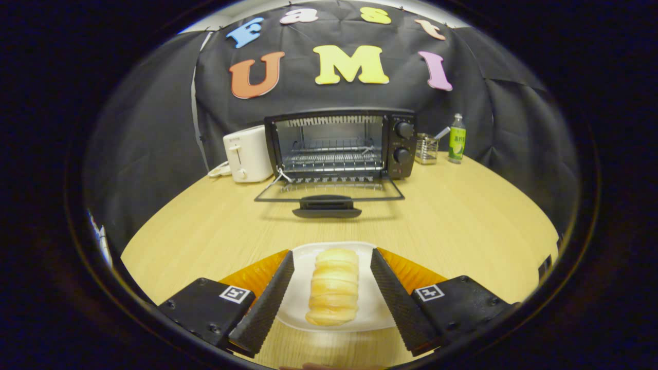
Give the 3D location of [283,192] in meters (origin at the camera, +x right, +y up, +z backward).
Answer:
(-0.113, -0.003, -0.374)

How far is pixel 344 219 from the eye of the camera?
27.3 centimetres

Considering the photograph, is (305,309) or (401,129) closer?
(305,309)

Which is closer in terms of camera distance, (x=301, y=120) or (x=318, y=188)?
(x=301, y=120)

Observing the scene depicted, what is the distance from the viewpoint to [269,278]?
0.310 feet

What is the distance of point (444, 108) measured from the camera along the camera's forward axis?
606 mm

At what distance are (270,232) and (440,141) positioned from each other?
0.865m

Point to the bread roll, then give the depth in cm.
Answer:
(333, 285), 12.7 cm

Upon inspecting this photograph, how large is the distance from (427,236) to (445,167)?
1.209 feet

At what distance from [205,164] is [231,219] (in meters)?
0.724

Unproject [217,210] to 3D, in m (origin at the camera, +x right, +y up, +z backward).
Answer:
(-0.266, -0.049, -0.321)

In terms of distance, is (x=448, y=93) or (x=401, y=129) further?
(x=448, y=93)

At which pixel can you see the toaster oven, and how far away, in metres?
(341, 144), 0.525 metres

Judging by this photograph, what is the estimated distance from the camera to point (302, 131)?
50.1 cm

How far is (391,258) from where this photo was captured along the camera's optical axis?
121 millimetres

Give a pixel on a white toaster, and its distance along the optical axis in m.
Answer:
[247, 154], 0.385 m

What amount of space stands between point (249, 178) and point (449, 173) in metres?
0.581

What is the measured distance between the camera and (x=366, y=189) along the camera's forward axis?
36.2 cm

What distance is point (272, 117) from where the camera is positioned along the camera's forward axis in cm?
31.3

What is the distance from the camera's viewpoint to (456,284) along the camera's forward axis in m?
0.061
